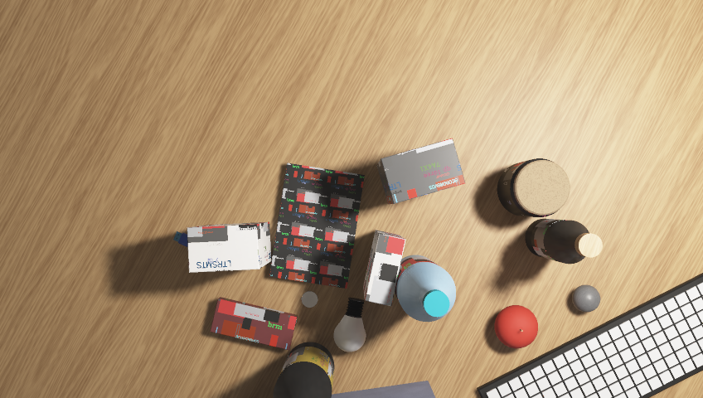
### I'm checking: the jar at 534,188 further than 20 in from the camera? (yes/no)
Yes.

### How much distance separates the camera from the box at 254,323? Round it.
46 in.

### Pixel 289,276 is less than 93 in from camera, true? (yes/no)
Yes.

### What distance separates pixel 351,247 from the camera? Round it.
46 in.

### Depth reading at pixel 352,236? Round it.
46 in.

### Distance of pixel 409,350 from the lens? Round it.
47 in.

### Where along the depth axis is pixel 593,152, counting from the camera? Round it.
47 in.

